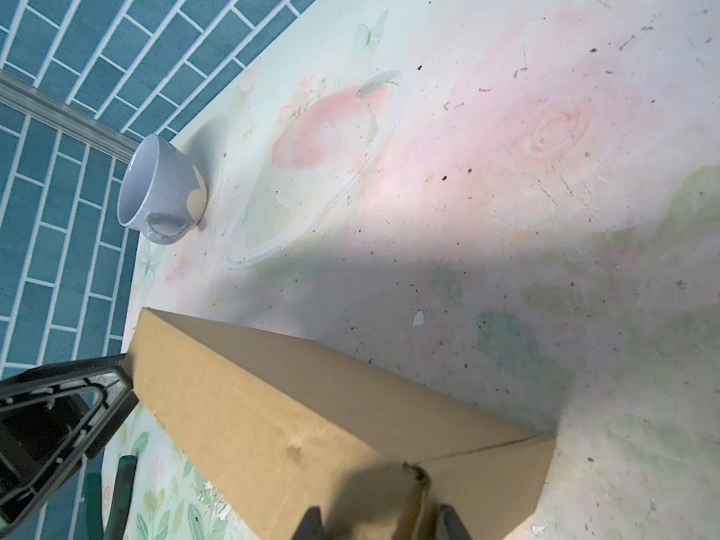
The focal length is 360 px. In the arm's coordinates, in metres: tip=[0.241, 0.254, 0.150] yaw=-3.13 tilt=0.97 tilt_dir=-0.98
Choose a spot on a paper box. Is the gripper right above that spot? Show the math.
Paper box: at (300, 429)
Where the gripper would land: (372, 525)
Gap right in the image ~ -0.022 m
Gap up in the image ~ 0.022 m
Image right, in the arm's axes = (cos(yaw), sin(yaw)) = (cos(-3.13), sin(-3.13)) = (-1.000, -0.012)
Image up, in the arm's axes = (-sin(yaw), cos(yaw)) = (0.012, -1.000)
Move = gap right * image right + gap up * image up = -0.022 * (-1.000, -0.012) + 0.022 * (0.012, -1.000) = (0.022, -0.022) m
Goal = tip + move = (0.241, 0.254) + (0.022, -0.022) = (0.263, 0.232) m
Distance to move = sqrt(0.022**2 + (-0.022)**2) = 0.031 m
Lined up (within 0.02 m)? 0.031 >= 0.02, so no
